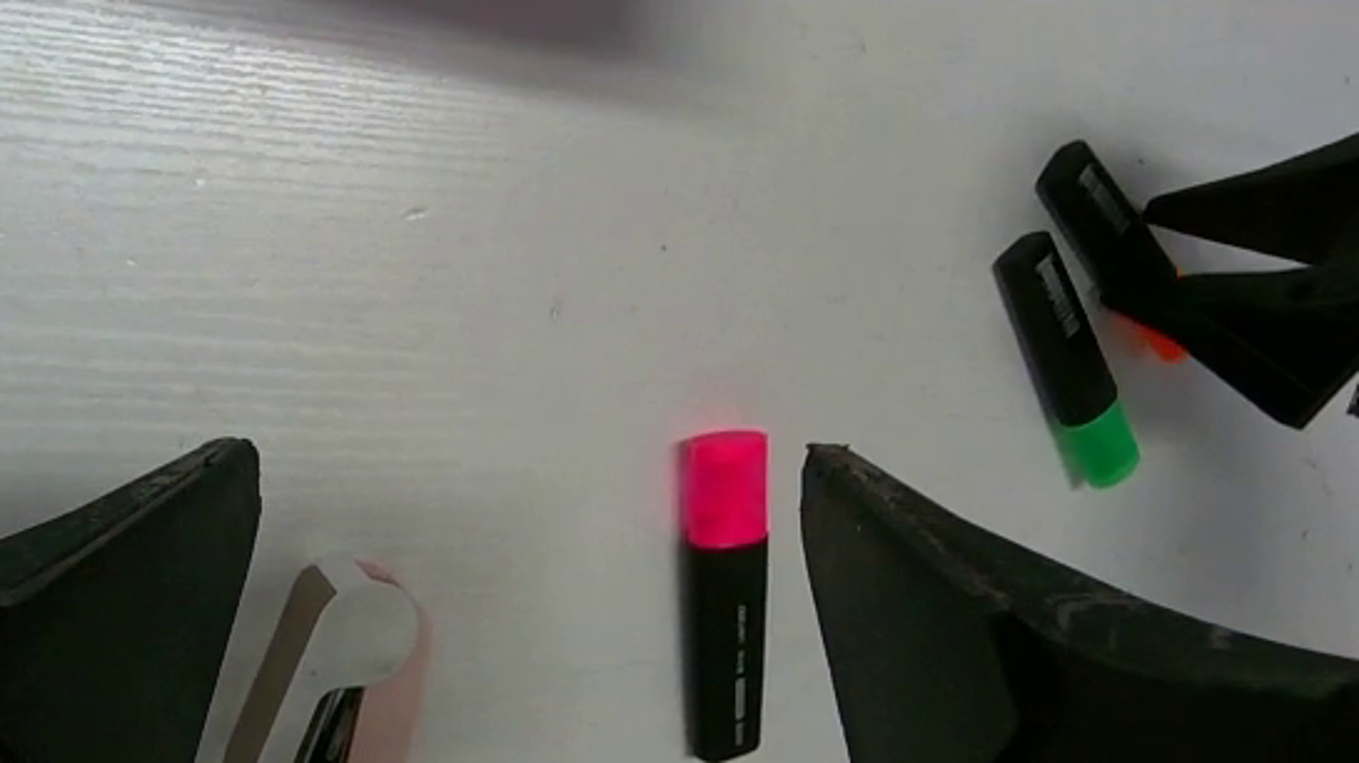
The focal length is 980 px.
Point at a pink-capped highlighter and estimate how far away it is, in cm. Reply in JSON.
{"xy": [719, 467], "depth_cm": 29.5}
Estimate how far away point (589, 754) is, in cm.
30.0
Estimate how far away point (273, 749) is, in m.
0.229
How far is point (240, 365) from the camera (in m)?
0.242
